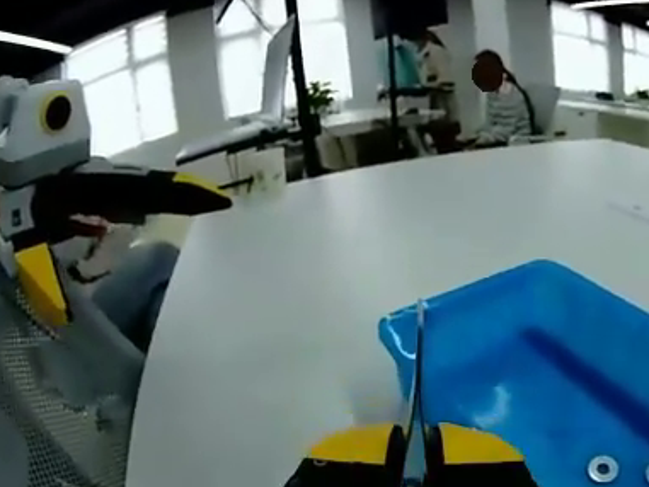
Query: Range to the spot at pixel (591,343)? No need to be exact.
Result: Roughly 6 inches
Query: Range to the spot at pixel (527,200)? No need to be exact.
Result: Roughly 17 inches
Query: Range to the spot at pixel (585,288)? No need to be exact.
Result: Roughly 6 inches
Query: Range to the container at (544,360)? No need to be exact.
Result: Roughly 7 inches
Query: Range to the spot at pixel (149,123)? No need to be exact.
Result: Roughly 154 inches
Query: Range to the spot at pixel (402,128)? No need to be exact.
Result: Roughly 86 inches
